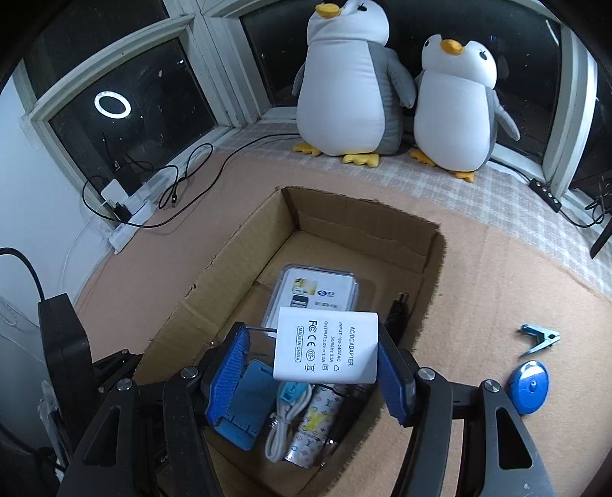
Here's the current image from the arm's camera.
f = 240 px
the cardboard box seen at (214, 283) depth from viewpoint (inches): 8.1
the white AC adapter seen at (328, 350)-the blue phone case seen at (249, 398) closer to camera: white AC adapter
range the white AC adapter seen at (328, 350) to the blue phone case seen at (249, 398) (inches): 4.7
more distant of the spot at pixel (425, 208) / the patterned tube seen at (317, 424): spot at pixel (425, 208)
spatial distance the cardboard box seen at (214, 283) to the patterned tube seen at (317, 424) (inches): 5.9
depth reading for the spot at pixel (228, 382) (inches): 3.2
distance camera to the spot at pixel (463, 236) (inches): 8.9
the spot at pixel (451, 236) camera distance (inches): 9.0
